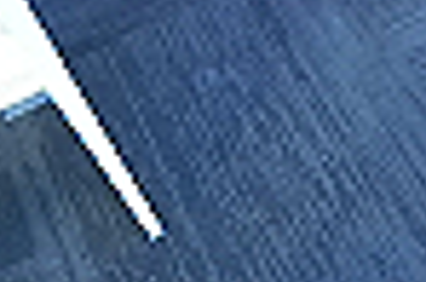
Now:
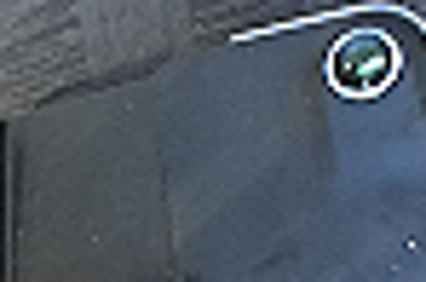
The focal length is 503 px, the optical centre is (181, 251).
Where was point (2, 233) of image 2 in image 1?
out of view
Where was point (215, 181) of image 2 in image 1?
out of view
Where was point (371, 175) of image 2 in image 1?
out of view
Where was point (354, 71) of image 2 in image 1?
out of view
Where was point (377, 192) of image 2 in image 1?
out of view
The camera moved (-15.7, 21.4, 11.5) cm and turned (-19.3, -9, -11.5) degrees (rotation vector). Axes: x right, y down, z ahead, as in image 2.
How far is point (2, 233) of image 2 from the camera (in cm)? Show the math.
Same point in image 1: out of view, so can't triangulate
Estimated depth ≈ 50.8 cm
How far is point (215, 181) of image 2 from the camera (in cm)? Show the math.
Same point in image 1: out of view, so can't triangulate
Estimated depth ≈ 42.3 cm
